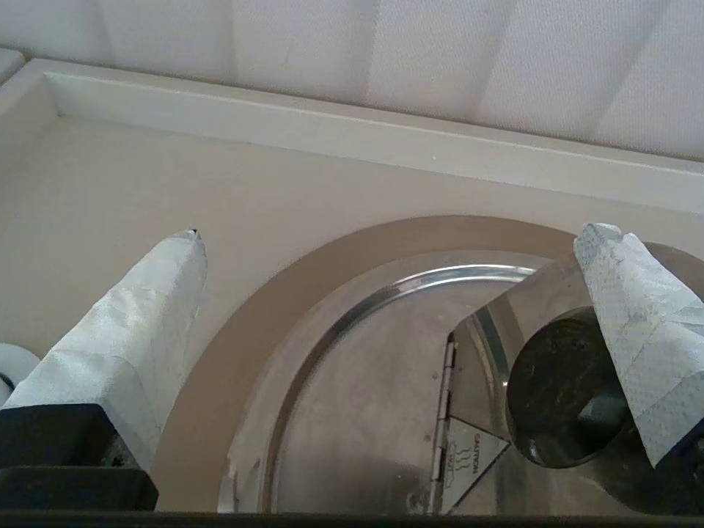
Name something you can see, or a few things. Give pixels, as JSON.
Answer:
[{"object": "black knob", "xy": [558, 388]}, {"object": "hinge", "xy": [444, 403]}]

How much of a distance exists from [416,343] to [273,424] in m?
0.072

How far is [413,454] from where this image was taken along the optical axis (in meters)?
0.180

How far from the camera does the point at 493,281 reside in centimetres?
24.3

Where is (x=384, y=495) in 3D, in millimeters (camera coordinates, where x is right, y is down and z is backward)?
(12, 83, -169)

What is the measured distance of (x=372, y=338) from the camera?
21.1 cm

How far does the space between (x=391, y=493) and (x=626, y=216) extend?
0.774 feet

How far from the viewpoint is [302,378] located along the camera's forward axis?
0.193 m

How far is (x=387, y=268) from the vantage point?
23.1 centimetres

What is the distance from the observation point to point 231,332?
203mm

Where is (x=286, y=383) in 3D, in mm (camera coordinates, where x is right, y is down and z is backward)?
(-26, 47, -187)

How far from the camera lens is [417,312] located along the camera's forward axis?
223mm

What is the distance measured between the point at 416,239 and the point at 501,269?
0.150 ft

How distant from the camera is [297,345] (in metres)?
0.199
